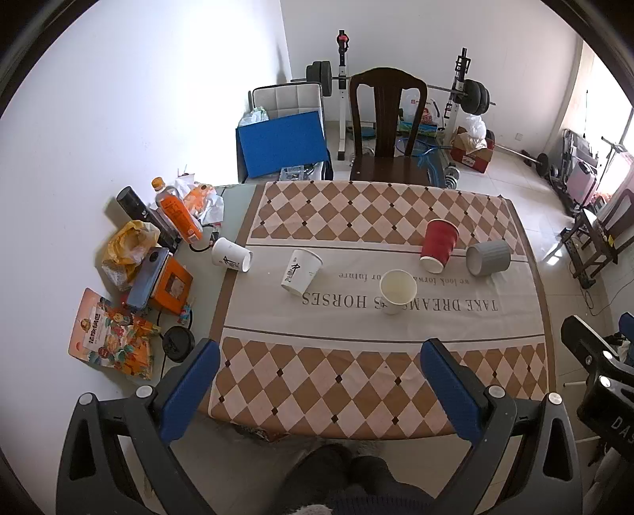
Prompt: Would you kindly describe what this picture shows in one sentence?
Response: A gripper with blue pads faces a table with a brown and cream patterned cover, where several cups stand or lie beside a cluster of bottles and packages, with a chair and exercise weights in the background.

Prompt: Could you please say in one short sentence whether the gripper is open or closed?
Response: The gripper is open.

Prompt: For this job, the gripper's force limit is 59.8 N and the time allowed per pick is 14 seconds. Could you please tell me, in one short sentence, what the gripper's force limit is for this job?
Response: The gripper's force limit is 59.8 N.

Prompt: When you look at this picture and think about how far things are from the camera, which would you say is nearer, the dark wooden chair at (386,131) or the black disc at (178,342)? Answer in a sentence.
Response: Out of the dark wooden chair at (386,131) and the black disc at (178,342), closest to the camera is the black disc.

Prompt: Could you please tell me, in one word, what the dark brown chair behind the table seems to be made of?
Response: Wood

